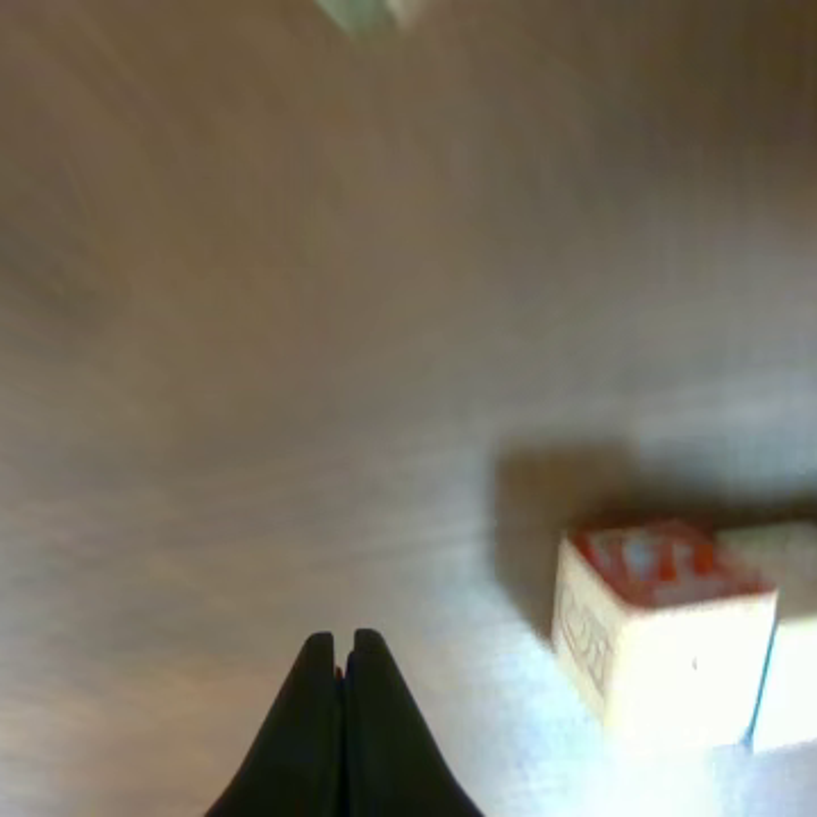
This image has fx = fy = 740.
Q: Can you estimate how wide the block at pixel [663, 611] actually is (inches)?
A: That'd be about 1.6in.
